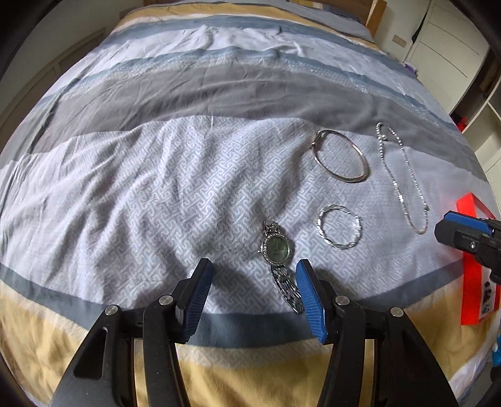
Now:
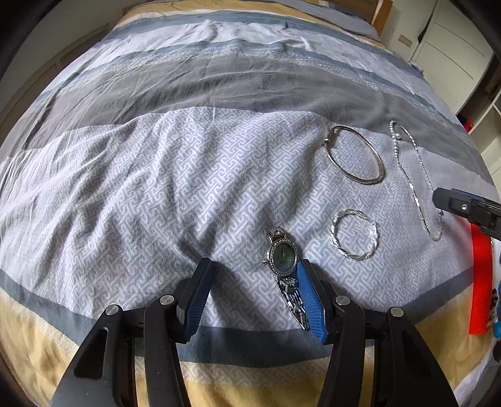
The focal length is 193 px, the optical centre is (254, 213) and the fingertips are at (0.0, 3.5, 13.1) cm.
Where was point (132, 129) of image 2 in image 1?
[137, 136]
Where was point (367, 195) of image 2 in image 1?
[351, 192]
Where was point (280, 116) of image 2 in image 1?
[271, 123]
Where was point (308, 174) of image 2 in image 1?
[296, 174]
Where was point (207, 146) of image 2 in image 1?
[206, 151]
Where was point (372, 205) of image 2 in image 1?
[355, 201]
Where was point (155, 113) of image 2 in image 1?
[158, 121]
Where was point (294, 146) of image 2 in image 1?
[283, 149]
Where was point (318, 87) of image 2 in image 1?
[307, 94]
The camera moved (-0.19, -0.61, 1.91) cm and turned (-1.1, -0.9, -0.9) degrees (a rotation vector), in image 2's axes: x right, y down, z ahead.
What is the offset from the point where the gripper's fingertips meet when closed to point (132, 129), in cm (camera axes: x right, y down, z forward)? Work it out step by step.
In image 1: (137, 136)
Lens distortion: too large to triangulate
Depth ≈ 14.2 cm
Right of the camera ≈ -11.5 cm
Down from the camera ≈ -7.8 cm
From the fingertips = (right, down, depth) - fingertips = (-11.5, -7.8, 14.2) - (0.0, 3.5, 13.1) = (-11.5, -11.3, 1.1) cm
Between the fingers? no
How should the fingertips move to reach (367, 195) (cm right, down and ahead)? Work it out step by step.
In image 1: (351, 192)
Lens distortion: too large to triangulate
Depth ≈ 14.0 cm
Right of the camera ≈ 9.4 cm
Down from the camera ≈ -1.5 cm
From the fingertips = (right, down, depth) - fingertips = (9.4, -1.5, 14.0) - (0.0, 3.5, 13.1) = (9.4, -5.0, 0.9) cm
Between the fingers? no
